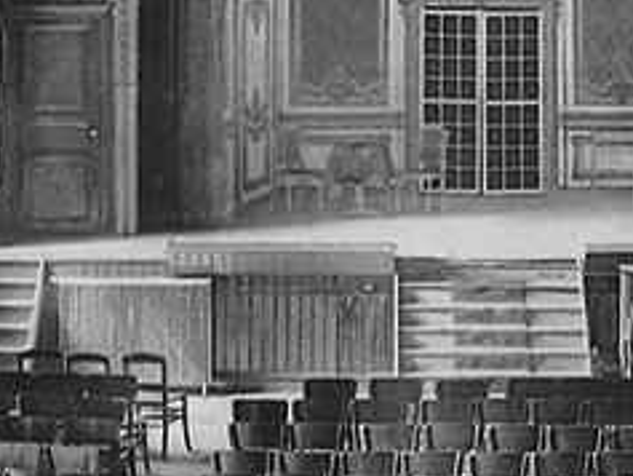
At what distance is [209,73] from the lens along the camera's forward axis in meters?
20.4

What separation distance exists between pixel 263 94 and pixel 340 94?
1.24 m

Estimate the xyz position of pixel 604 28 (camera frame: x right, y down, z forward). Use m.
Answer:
(3.51, -2.55, 24.65)

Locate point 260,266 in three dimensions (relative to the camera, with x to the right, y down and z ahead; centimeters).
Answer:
(-48, 24, 1768)

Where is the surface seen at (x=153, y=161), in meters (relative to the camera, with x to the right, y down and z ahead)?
(-1.62, -0.76, 20.29)

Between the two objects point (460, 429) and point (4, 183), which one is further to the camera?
point (4, 183)

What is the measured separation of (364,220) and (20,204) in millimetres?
3705

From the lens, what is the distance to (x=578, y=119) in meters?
24.5

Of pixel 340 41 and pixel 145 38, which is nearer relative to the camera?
pixel 145 38

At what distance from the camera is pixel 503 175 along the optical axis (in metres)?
24.5

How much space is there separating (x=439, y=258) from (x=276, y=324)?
159 centimetres

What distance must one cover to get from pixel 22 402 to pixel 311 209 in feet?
31.2

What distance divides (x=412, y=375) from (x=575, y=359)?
55.2 inches

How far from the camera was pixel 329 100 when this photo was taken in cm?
2428

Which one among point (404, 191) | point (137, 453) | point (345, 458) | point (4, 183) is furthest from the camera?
point (404, 191)

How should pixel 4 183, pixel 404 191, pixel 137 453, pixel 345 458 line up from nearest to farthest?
pixel 345 458 < pixel 137 453 < pixel 4 183 < pixel 404 191

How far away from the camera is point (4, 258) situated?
17.9 m

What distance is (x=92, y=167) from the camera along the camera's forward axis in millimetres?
19502

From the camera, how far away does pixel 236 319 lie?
17.7 metres

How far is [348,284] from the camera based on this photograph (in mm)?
17680

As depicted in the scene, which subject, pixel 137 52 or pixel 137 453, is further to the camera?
pixel 137 52

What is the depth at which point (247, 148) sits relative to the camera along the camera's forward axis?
74.6ft

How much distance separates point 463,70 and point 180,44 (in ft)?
17.6
